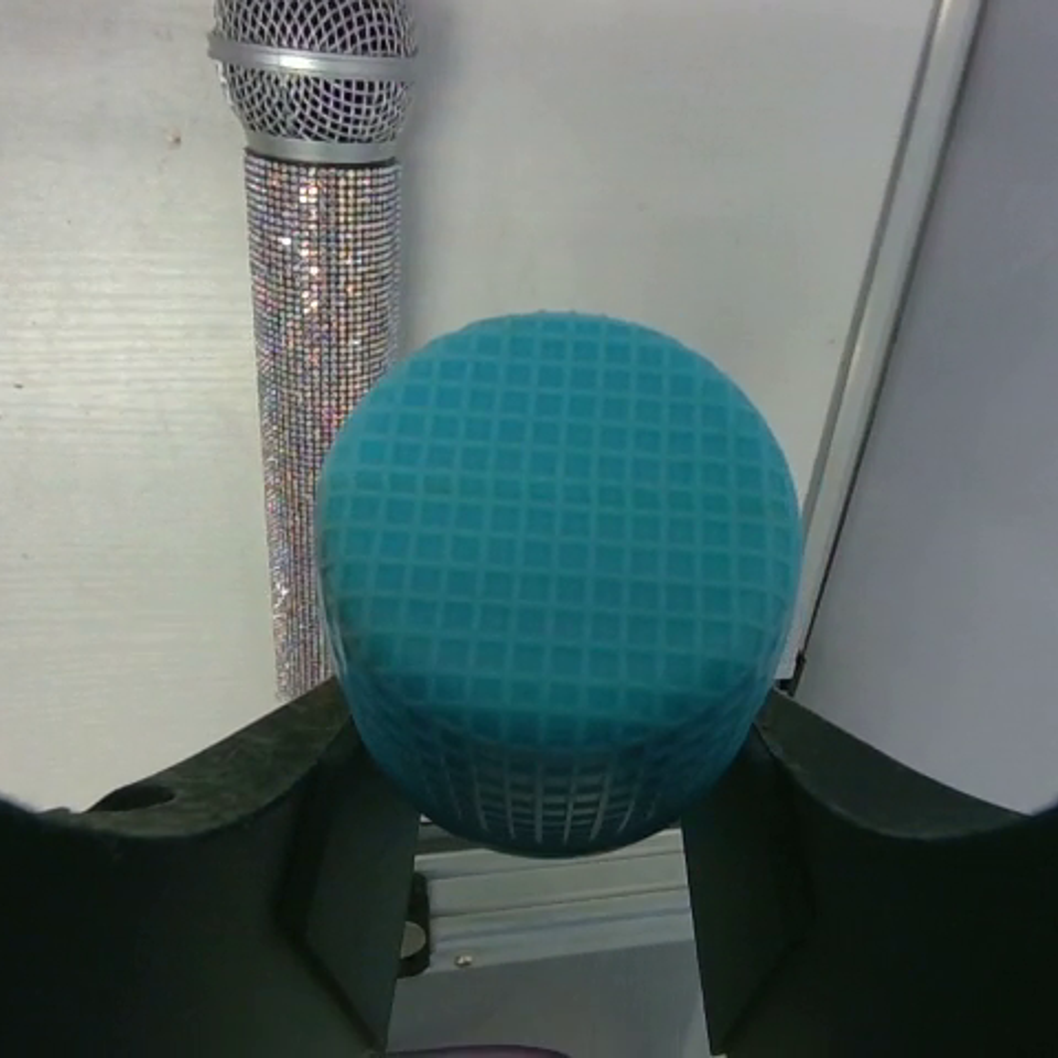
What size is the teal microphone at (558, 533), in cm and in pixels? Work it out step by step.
Physical span ≈ 5.4 cm
Edges: (558, 314), (558, 856)
Span in pixels = 856 - 314 = 542 px
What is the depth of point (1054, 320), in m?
0.27
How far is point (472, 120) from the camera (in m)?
0.25
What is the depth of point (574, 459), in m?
0.08
